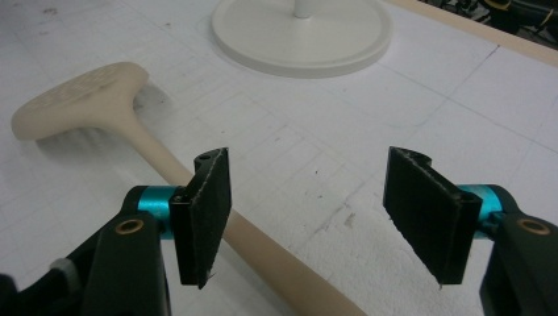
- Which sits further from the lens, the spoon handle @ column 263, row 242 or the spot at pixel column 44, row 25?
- the spot at pixel column 44, row 25
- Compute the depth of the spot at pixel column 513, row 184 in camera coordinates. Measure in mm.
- approximately 202 mm
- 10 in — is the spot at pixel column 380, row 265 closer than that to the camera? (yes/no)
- yes
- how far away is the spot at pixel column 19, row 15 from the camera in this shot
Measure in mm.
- approximately 348 mm
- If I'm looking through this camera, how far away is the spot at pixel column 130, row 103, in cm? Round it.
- approximately 19 cm
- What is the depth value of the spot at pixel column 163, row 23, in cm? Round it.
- approximately 34 cm
